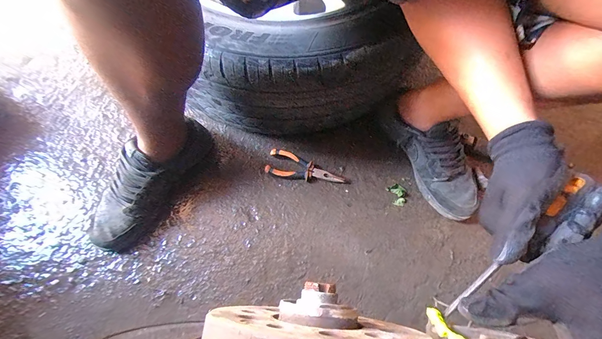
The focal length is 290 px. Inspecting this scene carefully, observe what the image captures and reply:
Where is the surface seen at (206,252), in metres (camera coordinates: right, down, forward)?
(-0.168, 0.147, 0.517)

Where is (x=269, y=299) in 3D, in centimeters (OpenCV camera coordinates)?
(-5.3, 22.2, 49.7)

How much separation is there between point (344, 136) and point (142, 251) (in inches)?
16.72

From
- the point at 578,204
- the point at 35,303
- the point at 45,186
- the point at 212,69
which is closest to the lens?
the point at 578,204

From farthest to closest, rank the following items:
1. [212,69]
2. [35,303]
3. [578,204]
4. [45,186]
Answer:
[45,186]
[35,303]
[212,69]
[578,204]

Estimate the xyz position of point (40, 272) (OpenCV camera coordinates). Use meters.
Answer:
(-0.440, 0.174, 0.495)

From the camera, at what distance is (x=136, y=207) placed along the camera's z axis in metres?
0.481

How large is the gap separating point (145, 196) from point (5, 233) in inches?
10.55

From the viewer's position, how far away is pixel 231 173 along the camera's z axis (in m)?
0.575

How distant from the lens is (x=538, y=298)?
209 mm

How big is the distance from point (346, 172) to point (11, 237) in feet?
1.999

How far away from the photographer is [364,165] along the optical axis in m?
0.577

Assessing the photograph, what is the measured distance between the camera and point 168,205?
0.527m

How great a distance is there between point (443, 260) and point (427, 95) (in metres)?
0.296

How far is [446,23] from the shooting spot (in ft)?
0.960

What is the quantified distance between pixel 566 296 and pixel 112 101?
749 millimetres

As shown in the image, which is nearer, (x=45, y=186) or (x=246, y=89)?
(x=246, y=89)

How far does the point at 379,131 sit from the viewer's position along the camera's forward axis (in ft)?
1.887

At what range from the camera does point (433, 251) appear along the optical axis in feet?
1.754

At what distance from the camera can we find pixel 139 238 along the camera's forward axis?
51.3 cm

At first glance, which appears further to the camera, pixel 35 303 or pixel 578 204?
pixel 35 303

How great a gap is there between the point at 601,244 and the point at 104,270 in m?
0.631

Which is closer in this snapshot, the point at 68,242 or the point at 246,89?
the point at 246,89
